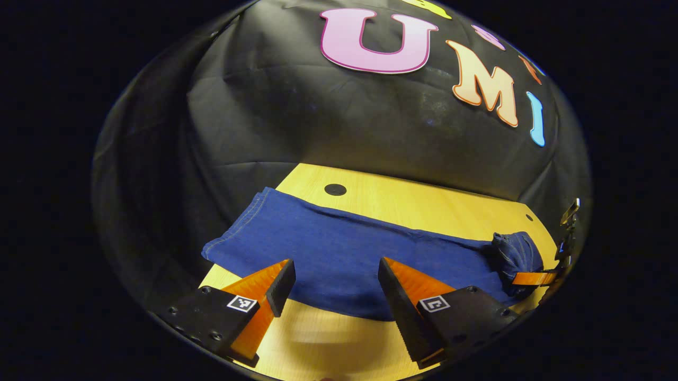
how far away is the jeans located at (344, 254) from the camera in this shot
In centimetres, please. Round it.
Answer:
Around 23 centimetres.
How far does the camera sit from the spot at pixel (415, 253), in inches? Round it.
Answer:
That's 9 inches.
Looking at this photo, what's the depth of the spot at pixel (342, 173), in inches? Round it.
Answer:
18 inches from the camera.
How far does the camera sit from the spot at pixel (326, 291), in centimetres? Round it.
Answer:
About 17 centimetres from the camera.
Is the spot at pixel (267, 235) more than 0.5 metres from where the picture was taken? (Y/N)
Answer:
N.
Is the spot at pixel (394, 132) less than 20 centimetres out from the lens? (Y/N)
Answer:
N.
